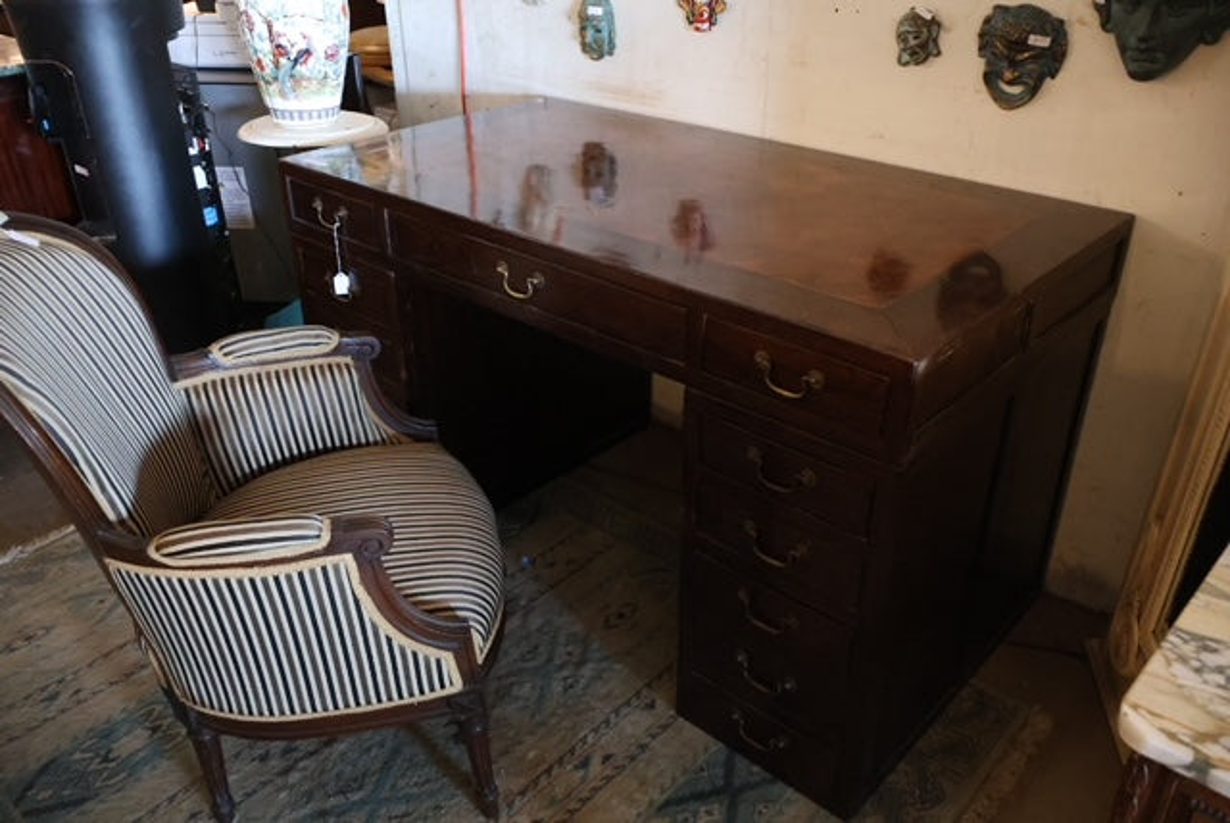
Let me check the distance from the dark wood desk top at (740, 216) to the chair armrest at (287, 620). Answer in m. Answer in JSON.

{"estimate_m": 0.97}

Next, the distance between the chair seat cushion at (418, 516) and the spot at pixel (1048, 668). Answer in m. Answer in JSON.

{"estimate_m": 1.19}

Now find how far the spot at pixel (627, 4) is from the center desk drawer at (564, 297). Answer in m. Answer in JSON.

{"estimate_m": 0.87}

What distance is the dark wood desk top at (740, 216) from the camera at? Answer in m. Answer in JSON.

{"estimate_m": 2.55}

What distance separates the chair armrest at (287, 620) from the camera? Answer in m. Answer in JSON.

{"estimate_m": 2.27}

